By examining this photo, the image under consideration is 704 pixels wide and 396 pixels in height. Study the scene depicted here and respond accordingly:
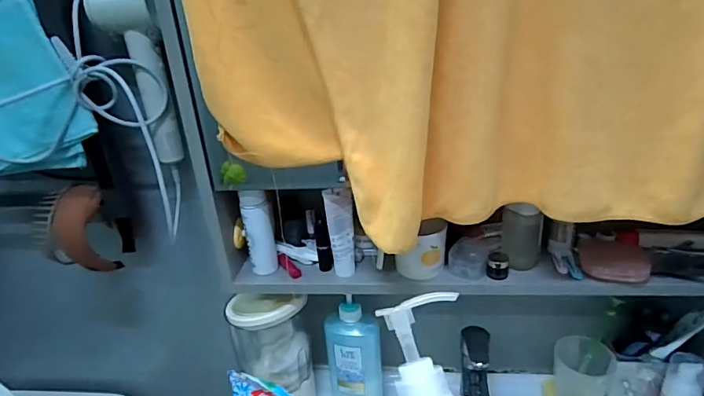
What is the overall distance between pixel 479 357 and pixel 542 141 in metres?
0.334

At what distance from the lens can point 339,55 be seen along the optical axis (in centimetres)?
48.4

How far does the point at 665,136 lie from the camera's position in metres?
0.469

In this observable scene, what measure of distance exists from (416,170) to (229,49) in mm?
242

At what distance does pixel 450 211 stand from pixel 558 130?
5.75 inches

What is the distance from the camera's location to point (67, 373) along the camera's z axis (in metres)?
0.926

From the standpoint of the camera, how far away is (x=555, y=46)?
0.458 metres

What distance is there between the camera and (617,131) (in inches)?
18.87

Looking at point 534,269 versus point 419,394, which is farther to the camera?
point 534,269

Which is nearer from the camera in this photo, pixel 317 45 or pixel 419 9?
pixel 419 9

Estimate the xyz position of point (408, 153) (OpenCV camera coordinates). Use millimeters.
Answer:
(60, -48, 485)

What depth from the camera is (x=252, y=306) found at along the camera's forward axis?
0.737 m

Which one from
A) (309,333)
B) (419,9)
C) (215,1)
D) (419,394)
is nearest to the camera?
(419,394)

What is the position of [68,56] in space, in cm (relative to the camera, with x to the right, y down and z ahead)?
(-34.6, -17.2, 55.0)

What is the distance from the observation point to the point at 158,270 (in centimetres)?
83.7

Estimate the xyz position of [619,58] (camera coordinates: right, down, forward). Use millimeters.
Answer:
(270, -141, 455)

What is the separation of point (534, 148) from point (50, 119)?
0.618m

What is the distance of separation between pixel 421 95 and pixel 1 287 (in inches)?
34.79

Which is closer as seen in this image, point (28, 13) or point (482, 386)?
point (28, 13)

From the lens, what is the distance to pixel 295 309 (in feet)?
2.277

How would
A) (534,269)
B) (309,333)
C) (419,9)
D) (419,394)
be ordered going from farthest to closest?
(309,333) > (534,269) > (419,9) > (419,394)

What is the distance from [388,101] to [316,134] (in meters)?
0.098

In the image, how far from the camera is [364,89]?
0.490 meters
